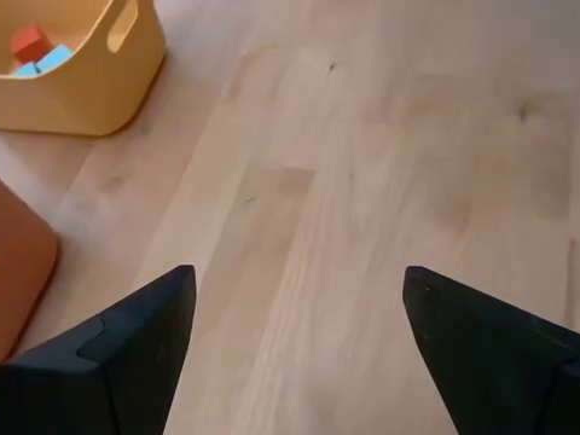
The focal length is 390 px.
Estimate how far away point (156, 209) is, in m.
0.274
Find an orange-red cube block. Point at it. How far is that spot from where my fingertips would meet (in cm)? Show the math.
Where the fingertips would meet: pixel (299, 290), depth ≈ 11.0 cm
Orange-red cube block: pixel (30, 44), depth ≈ 36.0 cm
Ahead = object depth - fingertip depth = 36.0 - 11.0 = 25.0 cm
Right of the fingertips ≈ -22.6 cm
Down from the fingertips ≈ -18.4 cm
Total distance = √(ahead² + right² + down²) = √(25.0² + (-22.6)² + (-18.4)²) = 38.4 cm
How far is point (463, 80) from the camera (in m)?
0.257
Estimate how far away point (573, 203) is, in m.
0.204
